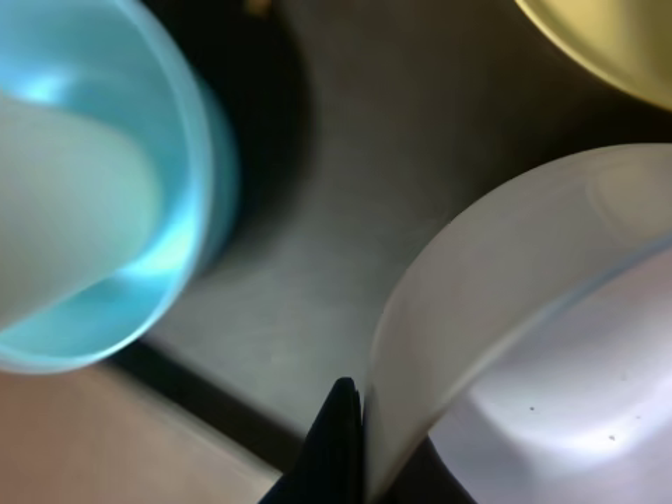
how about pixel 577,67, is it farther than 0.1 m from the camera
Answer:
Yes
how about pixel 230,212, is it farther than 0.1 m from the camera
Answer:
Yes
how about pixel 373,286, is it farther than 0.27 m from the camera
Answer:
No
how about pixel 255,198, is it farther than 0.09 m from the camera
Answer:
Yes
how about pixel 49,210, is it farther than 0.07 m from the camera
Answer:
Yes
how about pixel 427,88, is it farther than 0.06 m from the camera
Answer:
Yes
